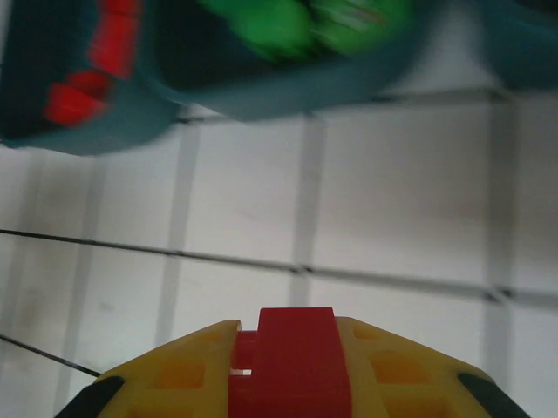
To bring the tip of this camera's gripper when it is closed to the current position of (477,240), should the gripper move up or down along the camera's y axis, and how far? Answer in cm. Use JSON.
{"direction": "up", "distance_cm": 2.1}

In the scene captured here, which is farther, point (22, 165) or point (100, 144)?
point (22, 165)

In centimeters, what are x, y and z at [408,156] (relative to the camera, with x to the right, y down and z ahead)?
(7.0, -3.0, 18.5)

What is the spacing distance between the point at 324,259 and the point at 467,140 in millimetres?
97

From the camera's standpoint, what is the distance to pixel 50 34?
0.307 meters

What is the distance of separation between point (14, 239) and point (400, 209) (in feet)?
1.208

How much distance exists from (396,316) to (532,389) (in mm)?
62

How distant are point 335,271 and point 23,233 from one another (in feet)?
1.057

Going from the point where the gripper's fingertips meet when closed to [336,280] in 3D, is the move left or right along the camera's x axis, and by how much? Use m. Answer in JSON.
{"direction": "right", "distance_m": 0.031}

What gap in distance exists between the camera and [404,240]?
7.09 inches

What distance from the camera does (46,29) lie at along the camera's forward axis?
0.305m

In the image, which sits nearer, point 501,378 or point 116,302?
point 501,378

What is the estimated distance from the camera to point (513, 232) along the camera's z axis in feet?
0.521

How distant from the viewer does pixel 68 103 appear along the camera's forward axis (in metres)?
0.273

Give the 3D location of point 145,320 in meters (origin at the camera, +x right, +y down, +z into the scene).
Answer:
(-0.098, 0.079, 0.251)

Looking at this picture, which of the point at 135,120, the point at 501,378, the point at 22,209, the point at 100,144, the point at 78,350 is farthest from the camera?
the point at 22,209

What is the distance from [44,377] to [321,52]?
33.7cm

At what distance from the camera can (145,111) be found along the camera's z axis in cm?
22.5

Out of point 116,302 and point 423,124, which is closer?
point 423,124

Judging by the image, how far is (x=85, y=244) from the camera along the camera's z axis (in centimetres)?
29.4

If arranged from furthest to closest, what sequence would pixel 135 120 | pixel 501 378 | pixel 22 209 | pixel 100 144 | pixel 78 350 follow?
pixel 22 209 → pixel 78 350 → pixel 100 144 → pixel 135 120 → pixel 501 378

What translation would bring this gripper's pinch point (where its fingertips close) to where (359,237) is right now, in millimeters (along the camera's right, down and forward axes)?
(43, -21, 98)

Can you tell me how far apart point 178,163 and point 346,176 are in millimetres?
130

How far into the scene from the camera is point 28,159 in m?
0.353

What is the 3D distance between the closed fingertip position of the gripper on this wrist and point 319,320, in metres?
0.019

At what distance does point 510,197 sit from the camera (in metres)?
0.162

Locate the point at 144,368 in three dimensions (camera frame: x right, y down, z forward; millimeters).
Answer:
(-26, 30, 66)
